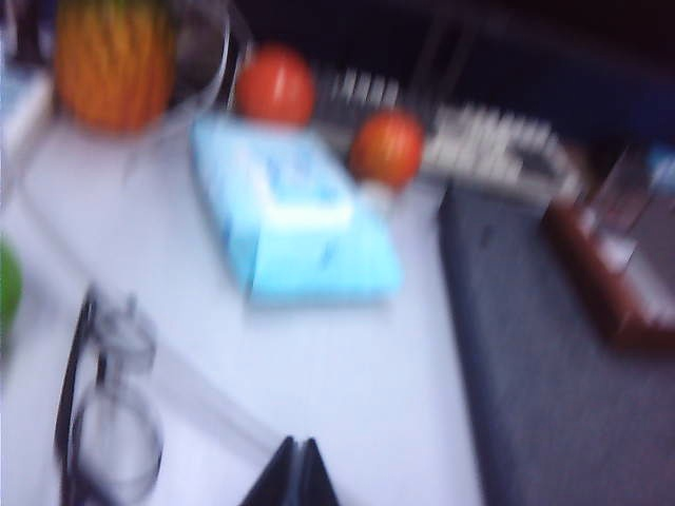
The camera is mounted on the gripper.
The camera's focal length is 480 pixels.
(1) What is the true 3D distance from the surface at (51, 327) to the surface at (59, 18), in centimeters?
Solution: 28 centimeters
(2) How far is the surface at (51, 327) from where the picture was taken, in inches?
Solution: 11 inches
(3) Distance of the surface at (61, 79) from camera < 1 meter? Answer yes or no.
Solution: yes
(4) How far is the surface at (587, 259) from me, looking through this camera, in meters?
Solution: 0.40 meters
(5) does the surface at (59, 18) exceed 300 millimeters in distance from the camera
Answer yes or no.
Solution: yes
